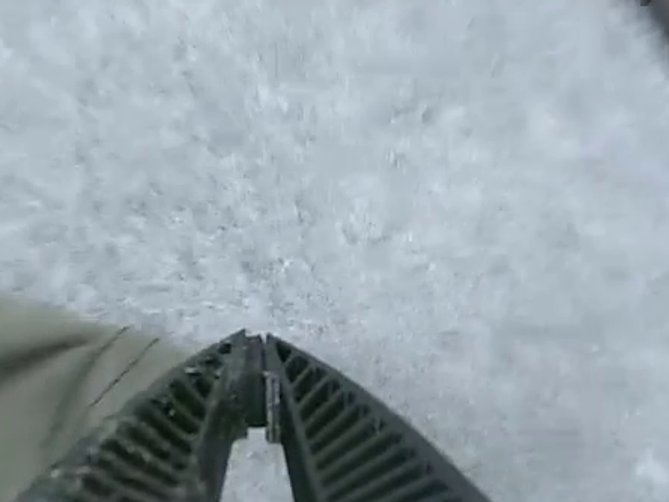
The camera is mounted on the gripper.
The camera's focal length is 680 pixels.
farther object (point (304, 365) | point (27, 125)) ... point (27, 125)
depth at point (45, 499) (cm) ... 8.7
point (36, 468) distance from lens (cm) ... 16.1
